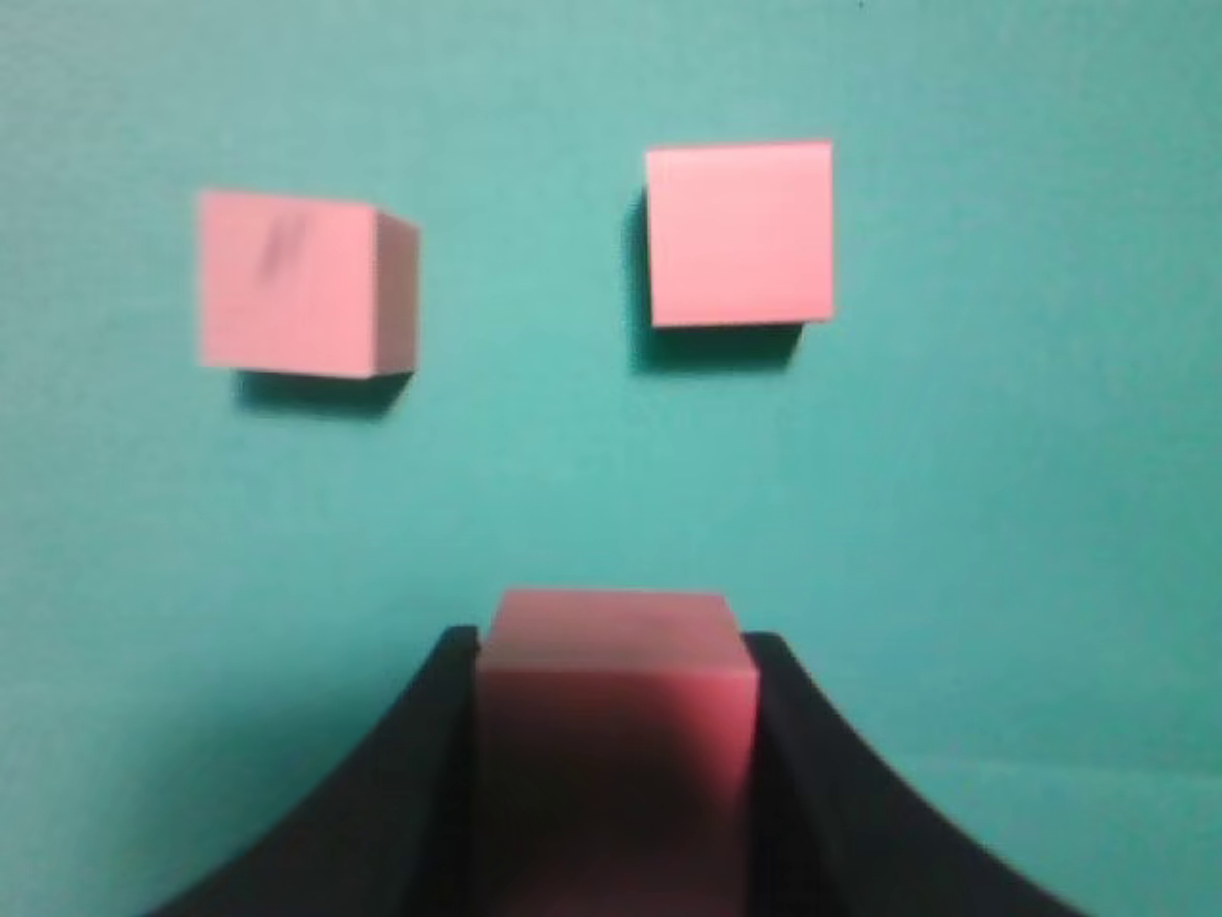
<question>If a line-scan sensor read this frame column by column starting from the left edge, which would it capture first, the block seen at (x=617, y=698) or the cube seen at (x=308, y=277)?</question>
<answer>the cube</answer>
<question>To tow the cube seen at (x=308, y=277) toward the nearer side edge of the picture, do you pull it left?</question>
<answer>yes</answer>
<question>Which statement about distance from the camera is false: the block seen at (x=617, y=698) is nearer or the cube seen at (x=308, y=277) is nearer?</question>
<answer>the cube is nearer</answer>
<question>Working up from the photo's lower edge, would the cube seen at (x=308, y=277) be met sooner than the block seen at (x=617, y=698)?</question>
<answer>no</answer>
